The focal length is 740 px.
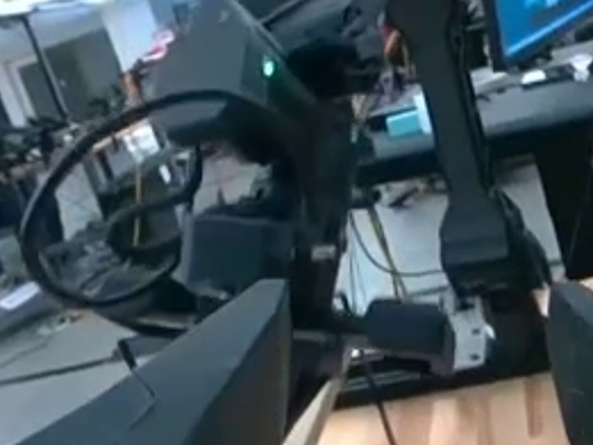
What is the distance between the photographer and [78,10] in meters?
4.852

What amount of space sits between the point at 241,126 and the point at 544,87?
3.140 feet

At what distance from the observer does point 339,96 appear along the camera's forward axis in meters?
0.414

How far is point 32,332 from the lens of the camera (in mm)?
4050

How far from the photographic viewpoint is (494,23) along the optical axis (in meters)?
0.939

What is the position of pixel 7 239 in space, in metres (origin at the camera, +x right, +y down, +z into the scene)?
(-1.614, 0.089, 4.291)

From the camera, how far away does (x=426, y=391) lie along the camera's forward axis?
728mm

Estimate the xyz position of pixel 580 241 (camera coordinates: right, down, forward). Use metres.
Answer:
(0.428, 0.029, 1.078)

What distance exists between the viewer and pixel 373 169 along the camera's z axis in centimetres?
119.3

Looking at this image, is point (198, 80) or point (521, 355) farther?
point (521, 355)

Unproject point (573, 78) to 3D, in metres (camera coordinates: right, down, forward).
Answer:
(0.463, -0.241, 1.183)

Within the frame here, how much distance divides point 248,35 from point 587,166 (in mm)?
818

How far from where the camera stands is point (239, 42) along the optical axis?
1.138ft

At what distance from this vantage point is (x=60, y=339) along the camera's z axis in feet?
12.400

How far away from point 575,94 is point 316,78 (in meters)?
0.821

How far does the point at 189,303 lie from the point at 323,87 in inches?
5.43

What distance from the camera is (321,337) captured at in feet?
1.208

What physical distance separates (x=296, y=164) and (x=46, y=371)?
3331 millimetres

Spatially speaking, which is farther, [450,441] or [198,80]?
[450,441]
